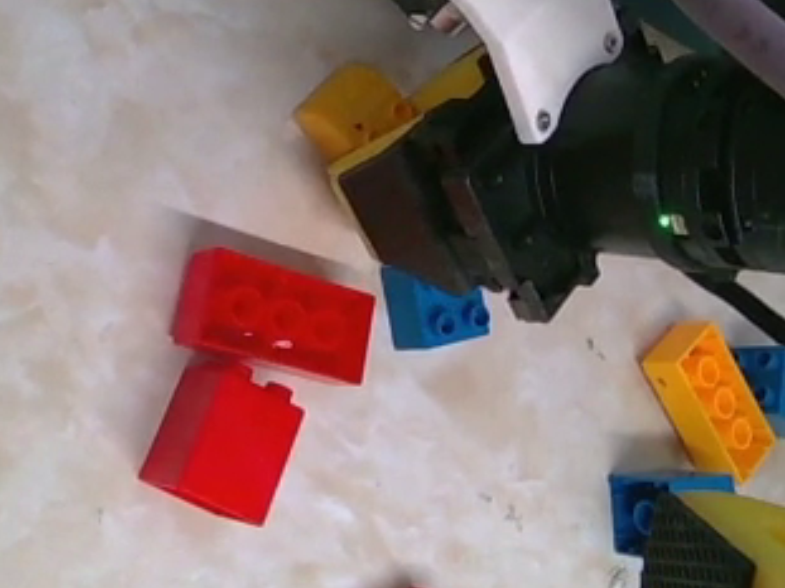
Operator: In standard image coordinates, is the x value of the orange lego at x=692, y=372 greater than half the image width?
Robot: yes
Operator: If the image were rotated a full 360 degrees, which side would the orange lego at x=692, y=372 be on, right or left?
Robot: right
